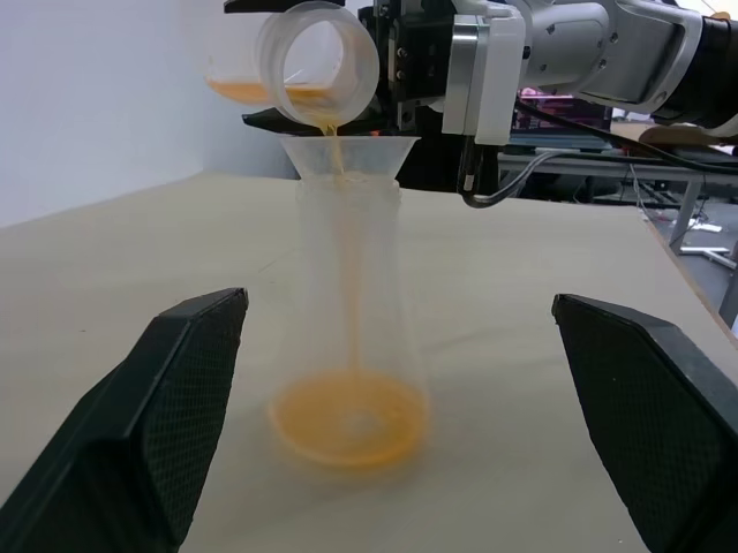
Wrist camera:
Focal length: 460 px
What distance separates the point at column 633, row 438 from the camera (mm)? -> 72 mm
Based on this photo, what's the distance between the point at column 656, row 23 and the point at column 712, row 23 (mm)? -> 34 mm
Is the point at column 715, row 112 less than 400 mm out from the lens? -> yep
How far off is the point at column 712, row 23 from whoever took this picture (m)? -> 0.247 m
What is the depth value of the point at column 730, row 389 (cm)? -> 6.2 cm
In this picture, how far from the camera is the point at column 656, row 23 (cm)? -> 24.2 cm
